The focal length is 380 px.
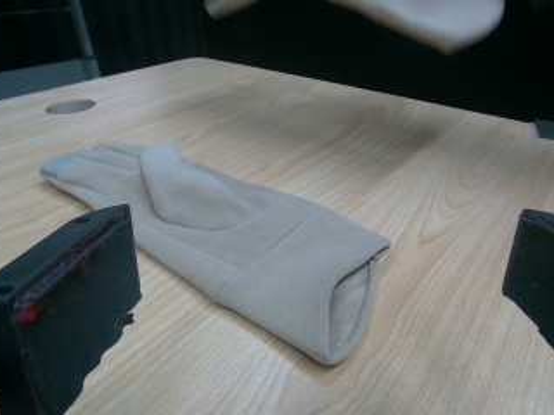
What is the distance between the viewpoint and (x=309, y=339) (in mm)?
153

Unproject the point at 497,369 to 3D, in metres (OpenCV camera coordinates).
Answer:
(0.086, 0.063, 0.143)

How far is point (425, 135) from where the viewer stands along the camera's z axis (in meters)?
0.33

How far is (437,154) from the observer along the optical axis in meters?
0.30

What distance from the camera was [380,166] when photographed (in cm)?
28.4

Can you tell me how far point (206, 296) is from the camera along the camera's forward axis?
0.582 ft

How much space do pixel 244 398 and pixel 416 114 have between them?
32.6 cm

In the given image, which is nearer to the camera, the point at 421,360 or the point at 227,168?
the point at 421,360

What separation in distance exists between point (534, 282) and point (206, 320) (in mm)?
126

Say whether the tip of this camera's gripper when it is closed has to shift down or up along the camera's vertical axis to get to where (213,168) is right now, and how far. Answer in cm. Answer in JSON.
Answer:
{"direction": "up", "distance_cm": 3.7}

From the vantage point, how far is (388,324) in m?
0.16

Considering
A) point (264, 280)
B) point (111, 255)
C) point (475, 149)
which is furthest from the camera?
point (475, 149)

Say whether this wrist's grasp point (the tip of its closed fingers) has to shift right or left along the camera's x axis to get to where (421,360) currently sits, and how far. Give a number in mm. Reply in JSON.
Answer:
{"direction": "right", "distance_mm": 45}

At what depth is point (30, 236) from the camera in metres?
0.22

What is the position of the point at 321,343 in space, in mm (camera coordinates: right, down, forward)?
(18, 55, 151)

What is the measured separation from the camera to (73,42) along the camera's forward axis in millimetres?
1412

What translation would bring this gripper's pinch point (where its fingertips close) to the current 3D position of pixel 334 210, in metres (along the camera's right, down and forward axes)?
(0.024, -0.006, 0.123)

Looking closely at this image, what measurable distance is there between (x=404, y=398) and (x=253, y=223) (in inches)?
4.86

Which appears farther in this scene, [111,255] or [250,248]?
[250,248]

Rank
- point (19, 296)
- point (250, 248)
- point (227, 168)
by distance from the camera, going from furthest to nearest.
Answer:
1. point (227, 168)
2. point (250, 248)
3. point (19, 296)

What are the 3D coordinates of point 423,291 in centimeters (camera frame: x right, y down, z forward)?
(7.0, 4.0, 17.8)

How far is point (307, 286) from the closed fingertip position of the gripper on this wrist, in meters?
0.07

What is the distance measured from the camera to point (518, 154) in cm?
29.7

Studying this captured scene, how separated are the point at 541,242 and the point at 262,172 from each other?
0.703 ft

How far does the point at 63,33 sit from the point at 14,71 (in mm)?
218

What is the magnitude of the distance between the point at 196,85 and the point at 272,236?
0.33m

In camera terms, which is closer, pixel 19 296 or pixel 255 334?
pixel 19 296
